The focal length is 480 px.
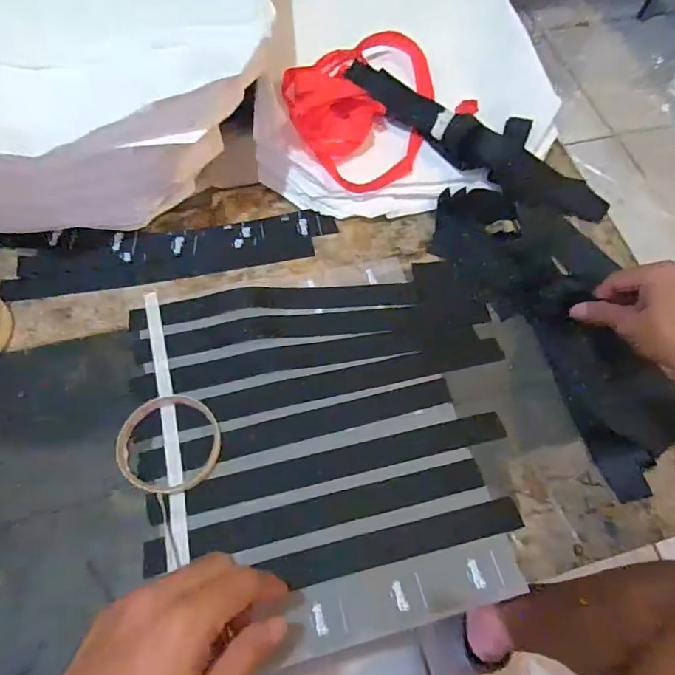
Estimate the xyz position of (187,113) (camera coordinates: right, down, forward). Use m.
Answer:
(-0.131, -0.196, 0.420)

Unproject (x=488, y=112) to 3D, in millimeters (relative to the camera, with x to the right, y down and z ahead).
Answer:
(170, -253, 546)

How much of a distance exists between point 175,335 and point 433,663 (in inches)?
22.55

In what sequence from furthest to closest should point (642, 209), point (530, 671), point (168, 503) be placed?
point (642, 209) > point (530, 671) > point (168, 503)

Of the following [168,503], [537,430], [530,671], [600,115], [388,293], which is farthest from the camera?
[600,115]

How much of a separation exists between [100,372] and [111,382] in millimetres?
14

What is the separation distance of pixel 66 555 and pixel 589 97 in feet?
4.358

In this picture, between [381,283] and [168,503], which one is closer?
[168,503]

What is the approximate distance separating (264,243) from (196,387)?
17.3cm

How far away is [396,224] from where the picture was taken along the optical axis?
0.533 meters

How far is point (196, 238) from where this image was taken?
50.9cm

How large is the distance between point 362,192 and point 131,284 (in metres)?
0.263

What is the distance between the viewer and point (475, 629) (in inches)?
25.66

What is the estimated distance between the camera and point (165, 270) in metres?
0.495

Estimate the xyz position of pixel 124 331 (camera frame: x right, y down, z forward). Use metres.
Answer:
(-0.204, -0.006, 0.459)

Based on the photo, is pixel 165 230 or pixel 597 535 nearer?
pixel 597 535

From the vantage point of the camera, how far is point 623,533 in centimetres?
39.4

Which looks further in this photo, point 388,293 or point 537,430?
point 388,293

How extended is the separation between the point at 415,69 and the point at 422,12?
0.397 feet

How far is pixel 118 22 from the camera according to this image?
408 millimetres

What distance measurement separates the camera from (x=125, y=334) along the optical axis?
45.7 cm

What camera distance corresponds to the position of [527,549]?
1.263ft

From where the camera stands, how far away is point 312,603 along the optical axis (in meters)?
0.357
